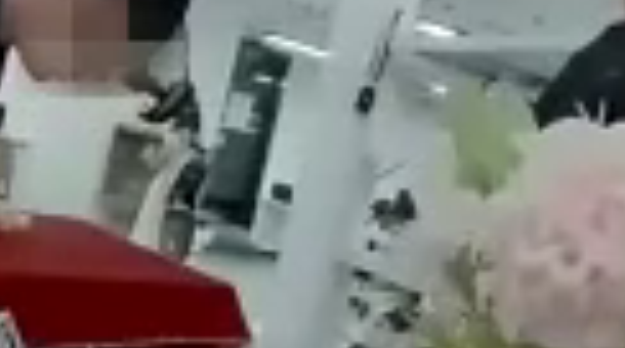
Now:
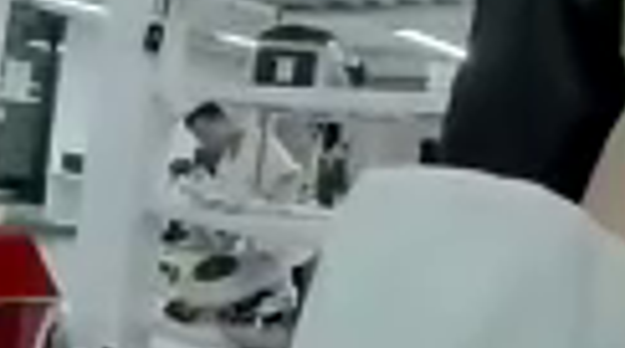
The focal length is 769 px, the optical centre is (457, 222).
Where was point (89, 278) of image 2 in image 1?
[281, 314]
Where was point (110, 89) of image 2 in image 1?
[322, 136]
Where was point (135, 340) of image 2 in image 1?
out of view
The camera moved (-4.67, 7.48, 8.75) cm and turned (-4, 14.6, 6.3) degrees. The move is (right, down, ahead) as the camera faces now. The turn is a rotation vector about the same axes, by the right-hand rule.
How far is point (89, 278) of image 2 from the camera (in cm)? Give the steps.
Same point in image 1: (281, 314)
Lens distortion: too large to triangulate
Estimated depth ≈ 267.3 cm
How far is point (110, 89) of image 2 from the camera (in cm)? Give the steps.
Same point in image 1: (322, 136)
Lens distortion: too large to triangulate
Estimated depth ≈ 266.3 cm
